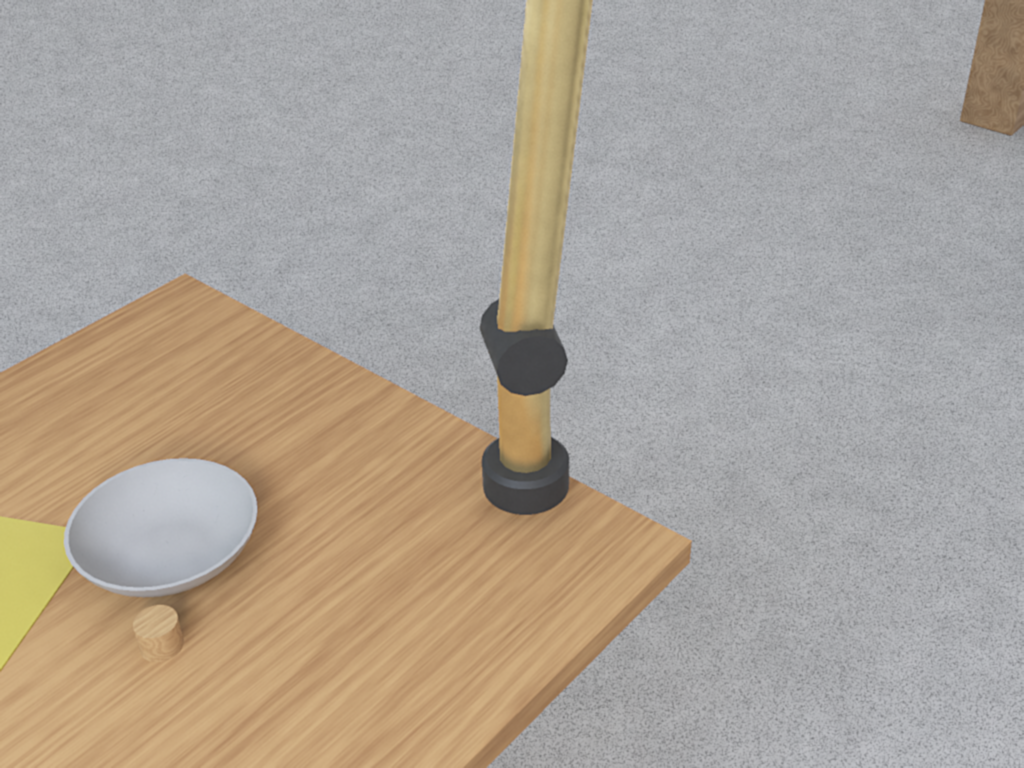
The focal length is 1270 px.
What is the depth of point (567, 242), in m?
2.58
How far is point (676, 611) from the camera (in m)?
1.79
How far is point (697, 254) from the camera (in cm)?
253.7
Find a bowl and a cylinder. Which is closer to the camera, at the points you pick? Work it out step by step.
Bowl: at (161, 527), depth ~ 98.1 cm
Cylinder: at (158, 633), depth ~ 86.8 cm
Comparison: 86.8 < 98.1
Closer: cylinder
